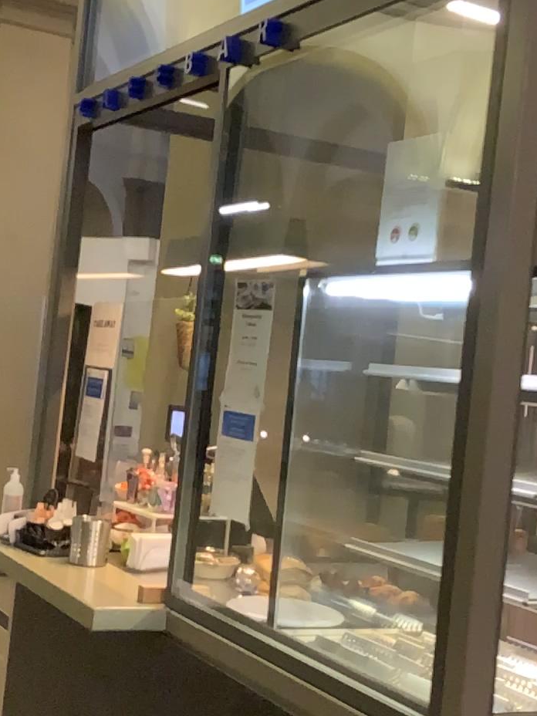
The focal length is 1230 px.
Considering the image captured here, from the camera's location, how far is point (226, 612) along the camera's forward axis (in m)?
3.20

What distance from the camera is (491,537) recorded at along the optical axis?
216 cm

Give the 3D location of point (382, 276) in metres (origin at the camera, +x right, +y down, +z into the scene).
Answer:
(0.24, -0.18, 2.67)

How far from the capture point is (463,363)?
2.18 m

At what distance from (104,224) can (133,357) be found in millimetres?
481

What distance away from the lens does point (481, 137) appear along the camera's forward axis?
2294mm

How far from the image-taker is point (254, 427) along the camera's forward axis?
3.02m

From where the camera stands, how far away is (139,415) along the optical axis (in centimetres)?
416

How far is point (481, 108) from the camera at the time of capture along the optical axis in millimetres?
2478

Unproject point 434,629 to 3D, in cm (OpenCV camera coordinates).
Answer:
(30, 48, 223)

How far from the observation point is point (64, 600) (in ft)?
11.1

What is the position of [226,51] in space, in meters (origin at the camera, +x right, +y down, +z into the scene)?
(-0.11, -0.83, 3.33)

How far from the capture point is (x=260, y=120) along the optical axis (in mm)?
3671
